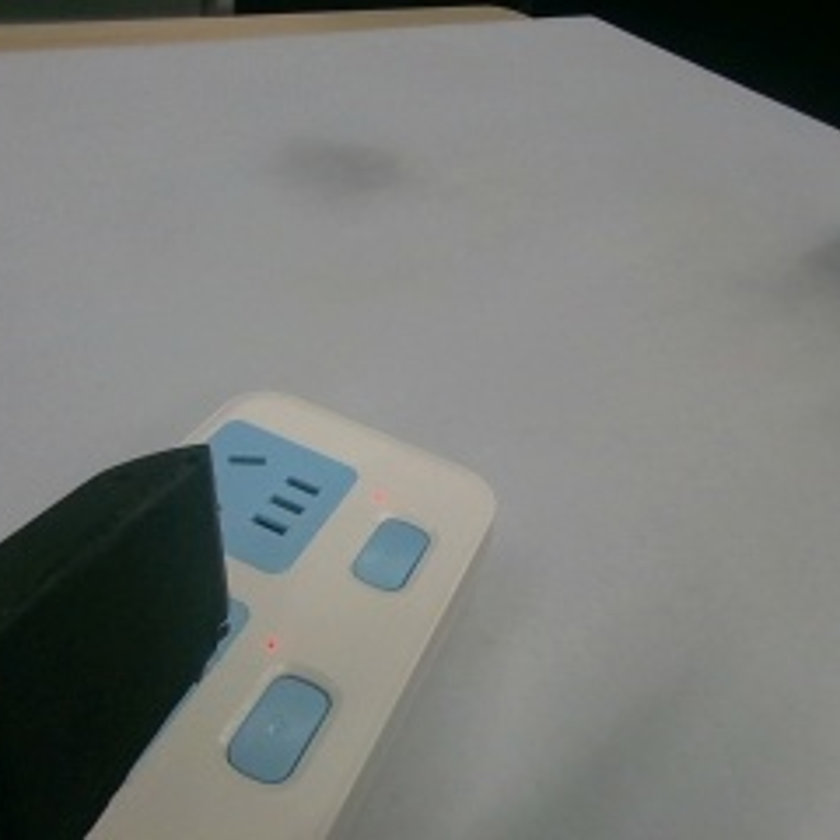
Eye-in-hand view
Depth estimate for the blue switch seen at [383, 565], please.
1) 3 centimetres 2) 16 centimetres 3) 9 centimetres 4) 5 centimetres
-> 2
Depth estimate for the white power strip seen at [358, 516], please.
1) 6 centimetres 2) 10 centimetres 3) 17 centimetres 4) 4 centimetres
-> 3
